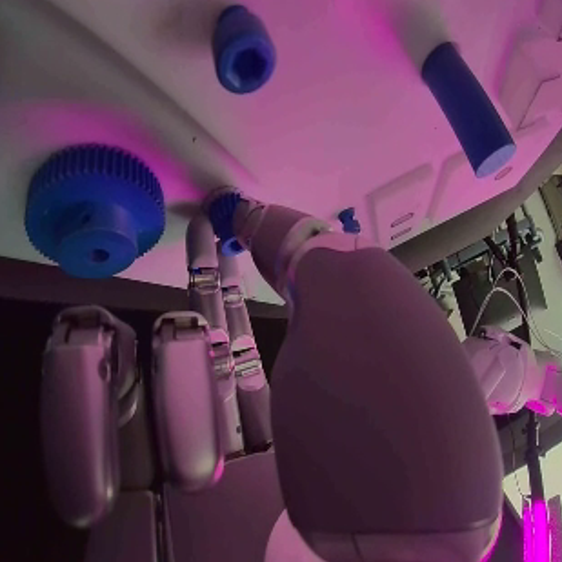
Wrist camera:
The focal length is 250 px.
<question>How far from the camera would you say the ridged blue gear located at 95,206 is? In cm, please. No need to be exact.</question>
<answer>Its depth is about 7cm.</answer>
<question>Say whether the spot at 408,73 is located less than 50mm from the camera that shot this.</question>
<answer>no</answer>
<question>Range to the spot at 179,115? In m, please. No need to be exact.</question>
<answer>Roughly 0.08m from the viewpoint.</answer>
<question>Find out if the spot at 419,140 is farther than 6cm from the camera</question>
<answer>yes</answer>
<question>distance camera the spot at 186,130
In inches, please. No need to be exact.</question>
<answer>About 3in.</answer>
